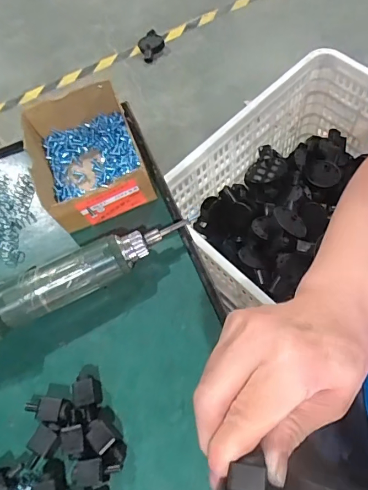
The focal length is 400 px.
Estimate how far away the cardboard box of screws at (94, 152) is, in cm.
43.0
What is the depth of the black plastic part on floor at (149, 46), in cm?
175.2
